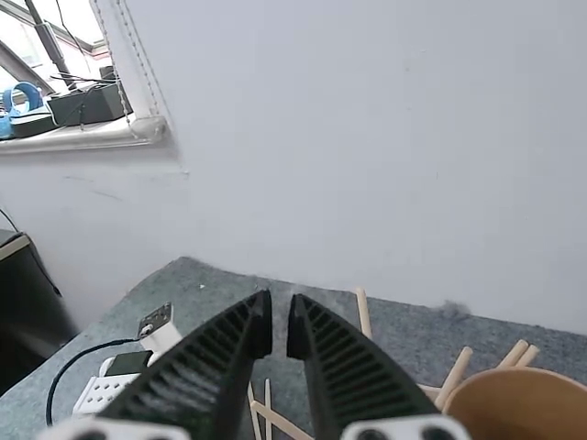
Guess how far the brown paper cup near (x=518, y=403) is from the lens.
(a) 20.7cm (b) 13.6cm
(a) 20.7cm
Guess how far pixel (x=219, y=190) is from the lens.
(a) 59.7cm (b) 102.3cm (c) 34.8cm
(a) 59.7cm
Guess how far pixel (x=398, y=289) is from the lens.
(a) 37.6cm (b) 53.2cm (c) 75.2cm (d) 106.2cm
(b) 53.2cm
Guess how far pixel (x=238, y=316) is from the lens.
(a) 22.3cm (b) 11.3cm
(b) 11.3cm
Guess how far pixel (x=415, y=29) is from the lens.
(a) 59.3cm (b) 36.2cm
(b) 36.2cm
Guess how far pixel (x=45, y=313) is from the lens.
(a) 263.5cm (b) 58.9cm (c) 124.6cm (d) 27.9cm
(c) 124.6cm
